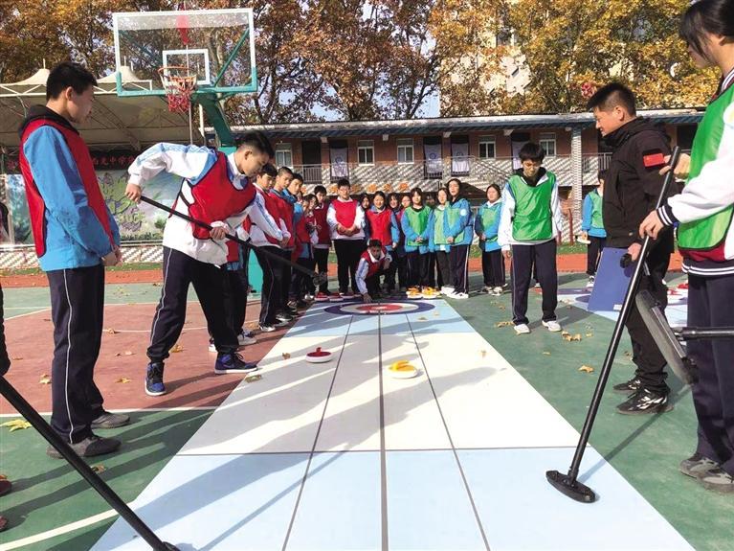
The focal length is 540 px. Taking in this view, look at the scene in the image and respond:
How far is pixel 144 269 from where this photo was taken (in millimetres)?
17178

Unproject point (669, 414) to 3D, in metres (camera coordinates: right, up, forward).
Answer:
(1.83, -0.84, 3.28)

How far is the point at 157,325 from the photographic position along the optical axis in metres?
4.01

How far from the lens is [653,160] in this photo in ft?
10.2

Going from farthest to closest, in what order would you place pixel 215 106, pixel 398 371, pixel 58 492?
pixel 215 106 → pixel 398 371 → pixel 58 492

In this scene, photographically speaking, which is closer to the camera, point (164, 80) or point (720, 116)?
point (720, 116)

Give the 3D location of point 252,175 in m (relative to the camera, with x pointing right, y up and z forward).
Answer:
(-0.95, 0.82, 4.45)

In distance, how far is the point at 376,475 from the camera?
2537mm

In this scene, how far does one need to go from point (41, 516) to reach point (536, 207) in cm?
482

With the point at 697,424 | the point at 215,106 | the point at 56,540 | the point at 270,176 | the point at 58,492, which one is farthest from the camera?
the point at 215,106

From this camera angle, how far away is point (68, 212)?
2831 mm

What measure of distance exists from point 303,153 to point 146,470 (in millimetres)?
24981

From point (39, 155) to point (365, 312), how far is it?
487 centimetres

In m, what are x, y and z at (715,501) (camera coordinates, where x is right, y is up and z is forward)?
(1.46, -0.94, 2.26)

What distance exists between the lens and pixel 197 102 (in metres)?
12.7

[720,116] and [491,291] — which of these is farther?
[491,291]

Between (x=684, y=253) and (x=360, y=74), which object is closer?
(x=684, y=253)

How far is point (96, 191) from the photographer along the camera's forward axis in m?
3.15

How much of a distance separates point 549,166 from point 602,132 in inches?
918

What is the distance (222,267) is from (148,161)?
107 centimetres

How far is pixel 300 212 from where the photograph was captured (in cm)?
807

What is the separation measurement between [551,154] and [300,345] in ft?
78.3

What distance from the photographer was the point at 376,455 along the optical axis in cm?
276
